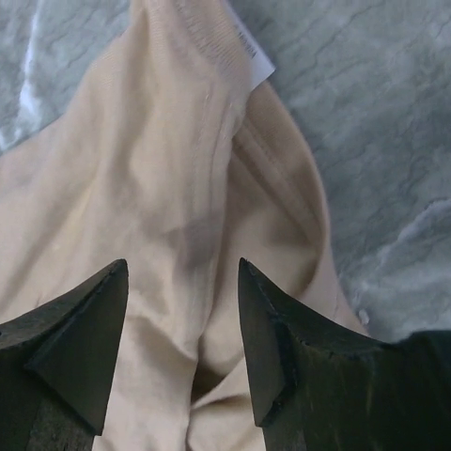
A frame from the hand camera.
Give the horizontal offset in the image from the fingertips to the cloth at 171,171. left 0.5 centimeters
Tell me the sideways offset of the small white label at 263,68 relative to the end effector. right 3.1 centimeters
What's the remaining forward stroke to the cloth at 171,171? 4.0 centimeters
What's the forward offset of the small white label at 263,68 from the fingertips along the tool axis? 5.2 centimeters
